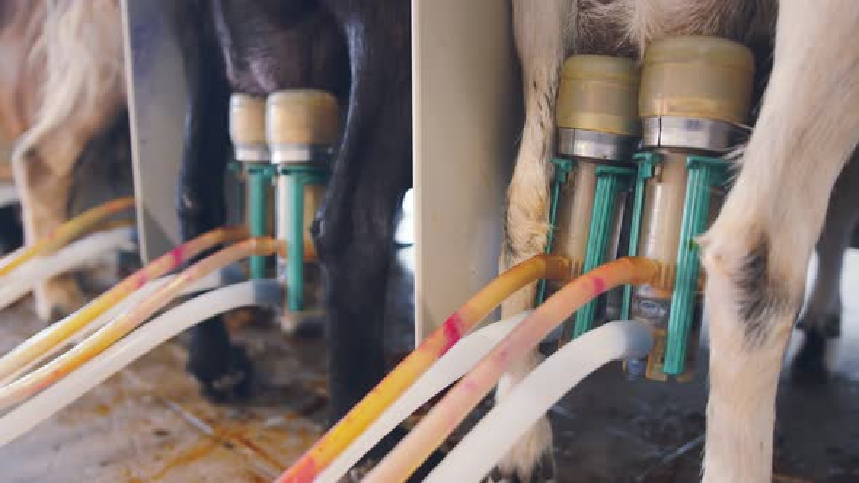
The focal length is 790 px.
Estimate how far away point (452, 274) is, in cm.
48.4
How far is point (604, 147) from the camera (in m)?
0.459
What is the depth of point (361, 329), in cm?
51.1
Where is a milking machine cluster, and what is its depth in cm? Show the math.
Location: (648, 179)
Edges: (631, 374), (666, 40)
Size in the image = √((666 − 631)² + (374 − 40)²) = 336 px
True size ≈ 19.0 cm
Depth = focal length × true size ÷ size in the image = 790 × 19.0 ÷ 336 = 44.7 cm
